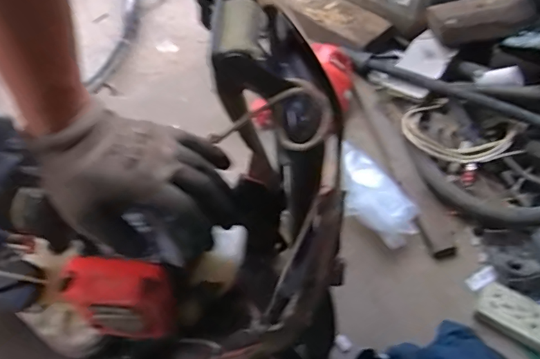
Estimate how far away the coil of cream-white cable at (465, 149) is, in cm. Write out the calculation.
Edge pixels: (408, 109), (523, 153)
Real size ≈ 21.3 cm
Apparent size = √((523 − 408)² + (153 − 109)²) = 123 px
Focal length ≈ 460 px
Depth = focal length × real size / apparent size = 460 × 21.3 / 123 = 79.7 cm
